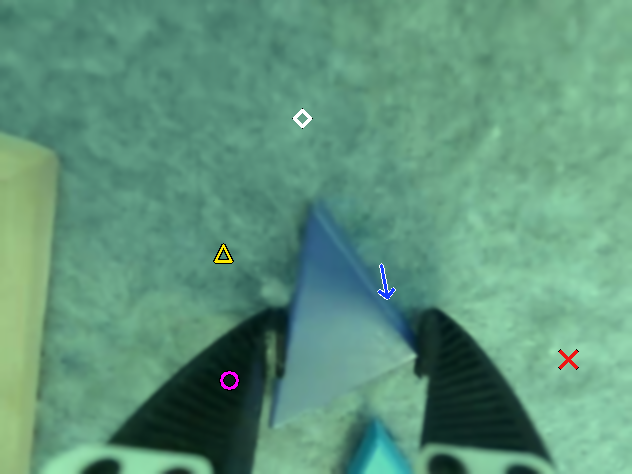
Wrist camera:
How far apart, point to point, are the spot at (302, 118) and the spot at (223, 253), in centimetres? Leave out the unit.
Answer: 3.8
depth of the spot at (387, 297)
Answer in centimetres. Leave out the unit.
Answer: 10.9
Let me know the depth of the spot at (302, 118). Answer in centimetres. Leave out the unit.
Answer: 9.5
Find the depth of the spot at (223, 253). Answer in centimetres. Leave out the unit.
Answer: 10.8
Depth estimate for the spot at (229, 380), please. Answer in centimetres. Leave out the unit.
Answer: 9.4
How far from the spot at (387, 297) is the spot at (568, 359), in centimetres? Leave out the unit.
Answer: 5.4
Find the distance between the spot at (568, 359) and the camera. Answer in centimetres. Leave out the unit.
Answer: 11.9
